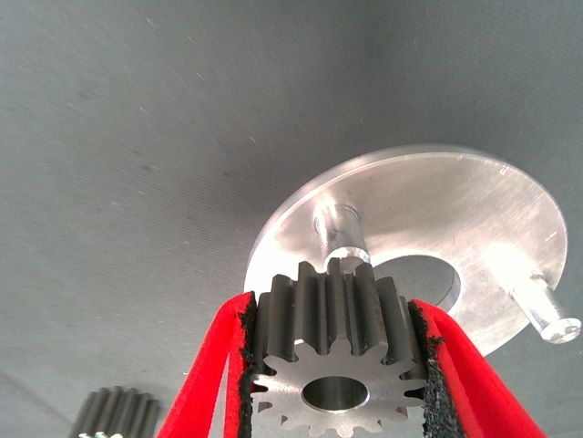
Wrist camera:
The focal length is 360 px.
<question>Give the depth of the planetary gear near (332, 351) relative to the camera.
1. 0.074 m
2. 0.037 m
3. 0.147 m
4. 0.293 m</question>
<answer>1</answer>
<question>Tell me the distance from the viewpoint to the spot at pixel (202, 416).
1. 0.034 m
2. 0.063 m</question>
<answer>2</answer>
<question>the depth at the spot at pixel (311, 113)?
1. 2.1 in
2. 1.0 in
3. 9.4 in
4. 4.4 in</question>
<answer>4</answer>
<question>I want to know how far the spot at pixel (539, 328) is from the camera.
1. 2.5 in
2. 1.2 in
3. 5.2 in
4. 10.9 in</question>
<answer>3</answer>
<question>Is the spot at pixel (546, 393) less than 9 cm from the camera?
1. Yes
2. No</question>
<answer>2</answer>
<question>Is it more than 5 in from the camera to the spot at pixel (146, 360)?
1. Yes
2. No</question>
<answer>1</answer>
